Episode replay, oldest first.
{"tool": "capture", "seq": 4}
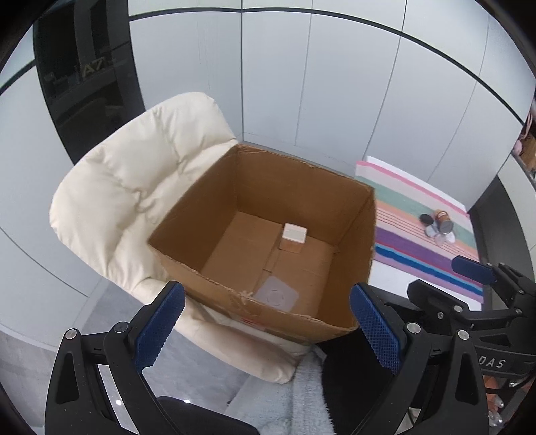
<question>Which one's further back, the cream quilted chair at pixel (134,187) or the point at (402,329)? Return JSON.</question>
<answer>{"estimate": "cream quilted chair at pixel (134,187)"}</answer>
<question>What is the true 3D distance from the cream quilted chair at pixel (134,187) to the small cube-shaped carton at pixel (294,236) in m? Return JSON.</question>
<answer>{"estimate_m": 0.370}</answer>
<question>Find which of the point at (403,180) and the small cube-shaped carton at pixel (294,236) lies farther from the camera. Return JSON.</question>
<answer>{"estimate": "point at (403,180)"}</answer>
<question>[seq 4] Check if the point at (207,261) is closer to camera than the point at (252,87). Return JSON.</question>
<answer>{"estimate": true}</answer>
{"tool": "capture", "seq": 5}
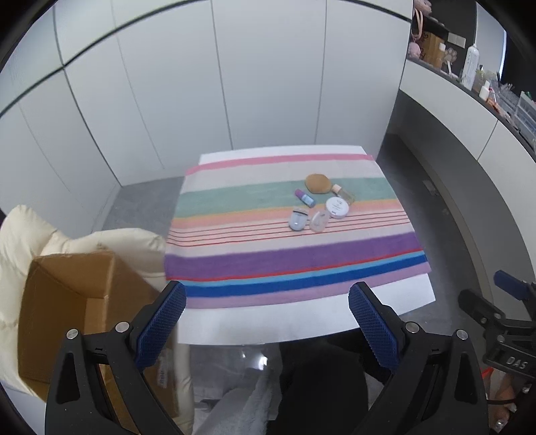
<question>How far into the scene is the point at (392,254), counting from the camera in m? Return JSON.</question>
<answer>{"estimate_m": 0.393}</answer>
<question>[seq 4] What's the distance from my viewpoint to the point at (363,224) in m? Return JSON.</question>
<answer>{"estimate_m": 0.349}</answer>
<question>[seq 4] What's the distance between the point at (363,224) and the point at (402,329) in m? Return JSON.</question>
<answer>{"estimate_m": 0.313}</answer>
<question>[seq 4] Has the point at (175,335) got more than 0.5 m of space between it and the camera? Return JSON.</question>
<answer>{"estimate": true}</answer>
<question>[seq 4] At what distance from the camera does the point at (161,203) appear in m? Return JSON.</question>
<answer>{"estimate_m": 0.441}</answer>
